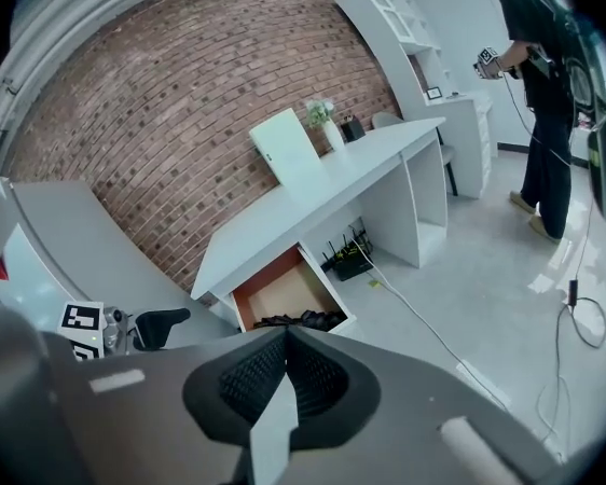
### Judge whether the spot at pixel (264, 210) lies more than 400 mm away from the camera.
yes

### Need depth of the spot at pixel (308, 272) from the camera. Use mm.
Estimated at 593 mm.

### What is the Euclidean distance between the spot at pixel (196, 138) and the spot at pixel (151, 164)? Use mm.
It's about 280 mm.

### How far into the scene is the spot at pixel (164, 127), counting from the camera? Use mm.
It's roughly 577 mm from the lens.

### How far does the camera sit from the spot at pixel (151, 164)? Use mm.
Its depth is about 609 mm.

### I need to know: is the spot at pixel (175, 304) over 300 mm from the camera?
yes

